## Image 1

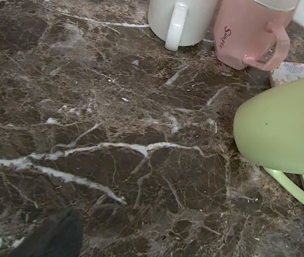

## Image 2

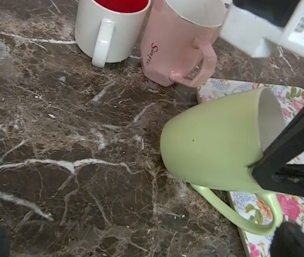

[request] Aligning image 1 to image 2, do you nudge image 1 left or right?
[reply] left
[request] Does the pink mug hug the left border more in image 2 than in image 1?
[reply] yes
